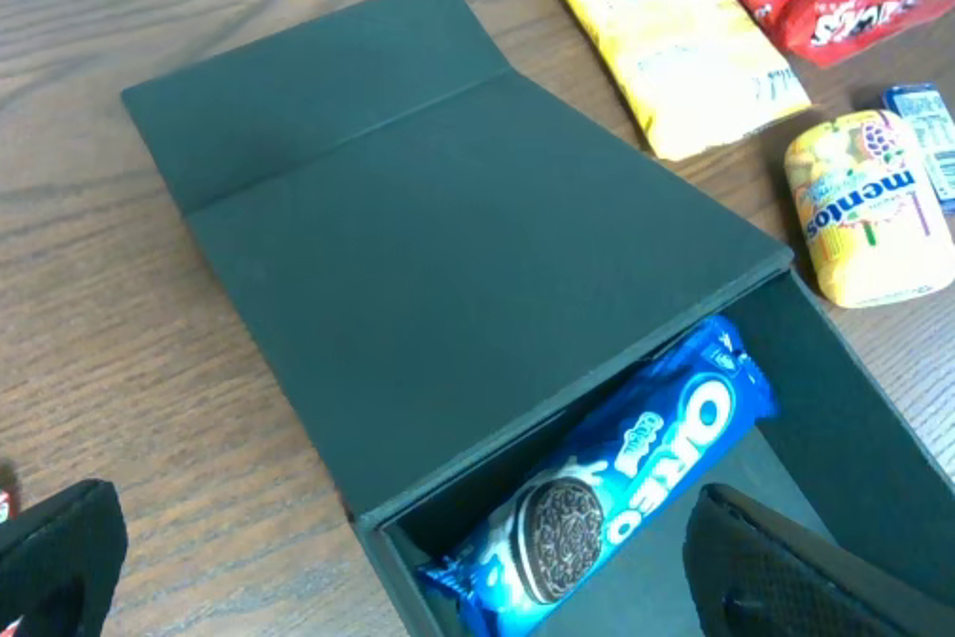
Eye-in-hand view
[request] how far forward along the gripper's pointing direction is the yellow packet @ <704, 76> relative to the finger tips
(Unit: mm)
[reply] 283
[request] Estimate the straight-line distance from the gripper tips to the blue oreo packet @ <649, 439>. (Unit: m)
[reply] 0.195
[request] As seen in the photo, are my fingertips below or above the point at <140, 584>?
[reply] above
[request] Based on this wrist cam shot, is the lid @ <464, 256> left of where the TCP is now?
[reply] no
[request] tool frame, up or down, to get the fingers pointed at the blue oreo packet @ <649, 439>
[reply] down
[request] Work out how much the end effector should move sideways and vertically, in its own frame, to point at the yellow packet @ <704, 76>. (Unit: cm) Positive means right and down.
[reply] +16.7, -3.4
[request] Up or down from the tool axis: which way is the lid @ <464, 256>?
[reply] down
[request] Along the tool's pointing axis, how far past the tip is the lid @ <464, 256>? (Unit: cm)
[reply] 17.2
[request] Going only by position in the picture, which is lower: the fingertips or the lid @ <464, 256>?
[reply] the fingertips
